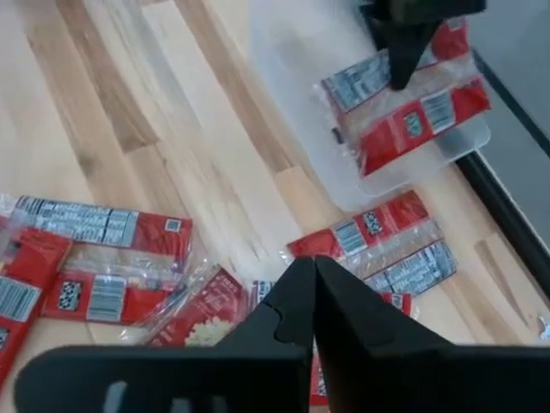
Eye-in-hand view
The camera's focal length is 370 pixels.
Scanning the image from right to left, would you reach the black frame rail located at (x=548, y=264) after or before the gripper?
before
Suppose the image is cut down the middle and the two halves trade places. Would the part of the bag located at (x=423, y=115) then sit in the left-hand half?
yes
